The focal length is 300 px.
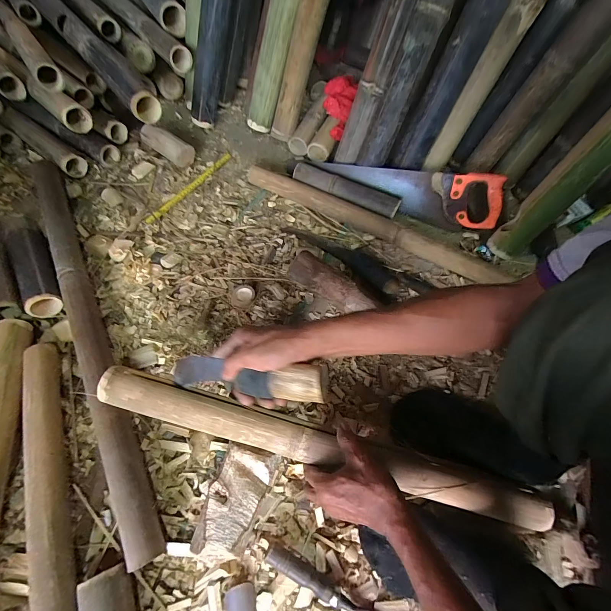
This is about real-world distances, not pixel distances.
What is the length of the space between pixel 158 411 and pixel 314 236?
47.2 cm

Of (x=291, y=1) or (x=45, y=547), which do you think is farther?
(x=291, y=1)

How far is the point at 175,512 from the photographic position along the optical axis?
45.5 centimetres

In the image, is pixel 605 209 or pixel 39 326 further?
pixel 605 209

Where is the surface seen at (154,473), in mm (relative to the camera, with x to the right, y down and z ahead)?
(-238, 264, 479)

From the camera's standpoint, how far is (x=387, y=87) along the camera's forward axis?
627mm

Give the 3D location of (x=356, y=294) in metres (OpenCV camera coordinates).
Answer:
(0.096, -0.020, 0.569)

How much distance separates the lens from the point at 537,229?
1.973 ft

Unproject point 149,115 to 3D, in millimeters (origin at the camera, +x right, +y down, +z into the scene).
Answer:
(-337, -410, 656)

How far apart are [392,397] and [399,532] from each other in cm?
23.8

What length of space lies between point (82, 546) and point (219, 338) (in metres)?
0.350

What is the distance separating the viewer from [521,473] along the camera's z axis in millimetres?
428

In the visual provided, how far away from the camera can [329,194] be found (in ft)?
2.303

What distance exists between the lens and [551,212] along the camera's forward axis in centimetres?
57.4

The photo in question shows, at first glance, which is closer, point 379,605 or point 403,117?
point 379,605

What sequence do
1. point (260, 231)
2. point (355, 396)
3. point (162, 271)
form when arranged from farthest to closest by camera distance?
point (260, 231) → point (162, 271) → point (355, 396)

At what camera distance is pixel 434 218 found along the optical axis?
711mm

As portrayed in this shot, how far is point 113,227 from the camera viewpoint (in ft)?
2.266

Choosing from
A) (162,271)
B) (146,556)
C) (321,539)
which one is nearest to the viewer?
(146,556)

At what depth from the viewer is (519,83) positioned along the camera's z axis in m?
0.656

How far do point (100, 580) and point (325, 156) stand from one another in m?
0.895

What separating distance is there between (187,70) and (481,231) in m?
0.815

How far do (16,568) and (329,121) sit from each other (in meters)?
1.027
